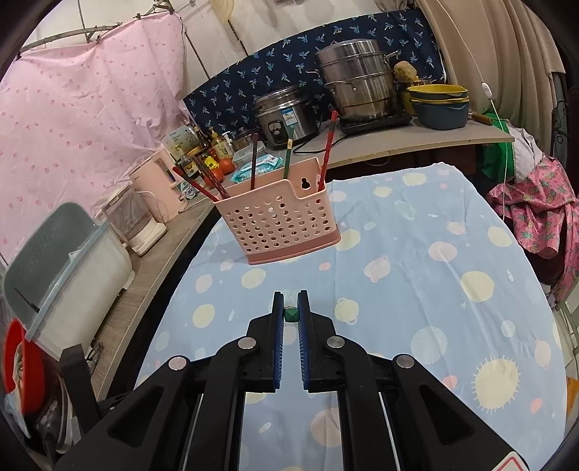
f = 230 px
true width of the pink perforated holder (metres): 0.178
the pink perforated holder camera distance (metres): 0.369
